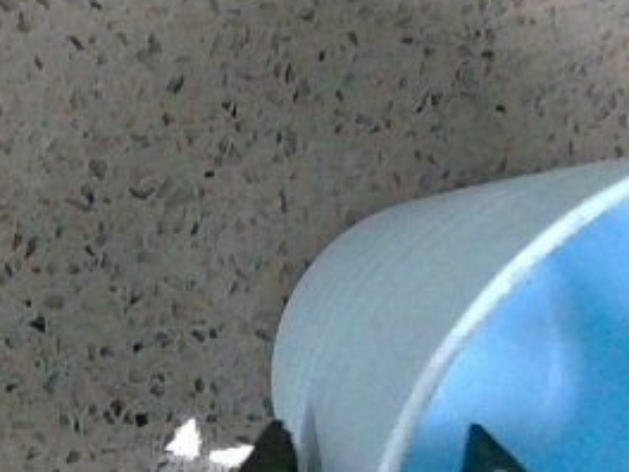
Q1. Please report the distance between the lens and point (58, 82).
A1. Approximately 145 millimetres.

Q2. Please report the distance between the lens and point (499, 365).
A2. Approximately 166 millimetres.

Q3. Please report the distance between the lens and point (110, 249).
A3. Approximately 148 millimetres.

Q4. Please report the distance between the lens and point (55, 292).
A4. Approximately 146 millimetres.

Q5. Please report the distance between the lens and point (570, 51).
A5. Approximately 167 millimetres.

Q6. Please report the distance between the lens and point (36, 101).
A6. Approximately 144 millimetres.

